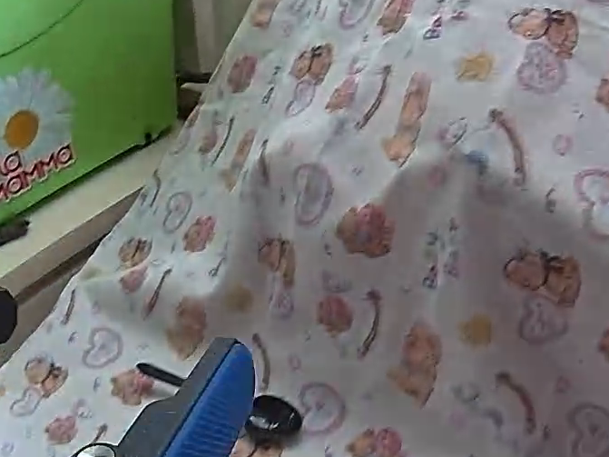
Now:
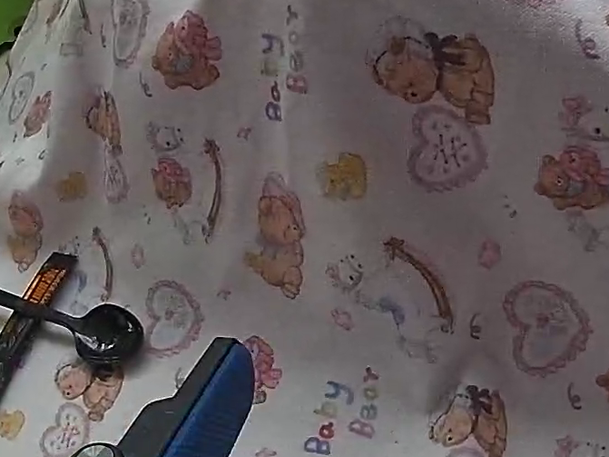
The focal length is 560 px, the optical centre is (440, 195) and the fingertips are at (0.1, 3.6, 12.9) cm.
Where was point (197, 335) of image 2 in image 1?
[342, 423]
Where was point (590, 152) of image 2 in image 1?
out of view
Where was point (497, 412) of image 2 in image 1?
out of view
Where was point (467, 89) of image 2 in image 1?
[562, 287]
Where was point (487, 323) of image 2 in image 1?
[556, 429]
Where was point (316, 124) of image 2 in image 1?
[461, 297]
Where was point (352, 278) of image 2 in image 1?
[471, 396]
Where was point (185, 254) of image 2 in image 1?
[339, 366]
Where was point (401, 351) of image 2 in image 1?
[497, 444]
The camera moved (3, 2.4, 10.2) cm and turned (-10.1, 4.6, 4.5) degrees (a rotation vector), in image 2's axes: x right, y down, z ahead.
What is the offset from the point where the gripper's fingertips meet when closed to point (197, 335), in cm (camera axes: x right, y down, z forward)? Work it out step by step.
In image 1: (342, 423)
Lens distortion: too large to triangulate
Estimated depth ≈ 22.0 cm
Right of the camera ≈ -10.5 cm
Down from the camera ≈ 6.1 cm
From the fingertips = (right, down, depth) - fingertips = (-10.5, 6.1, 22.0) - (0.1, 3.6, 12.9) = (-10.6, 2.5, 9.1) cm
Between the fingers? no
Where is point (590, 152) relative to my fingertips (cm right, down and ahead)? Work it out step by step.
In image 1: out of view, so can't triangulate
Estimated depth ≈ 15.8 cm
Right of the camera ≈ 4.4 cm
Down from the camera ≈ -1.2 cm
From the fingertips = (right, down, depth) - fingertips = (4.4, -1.2, 15.8) - (0.1, 3.6, 12.9) = (4.3, -4.8, 2.9) cm
Between the fingers? no
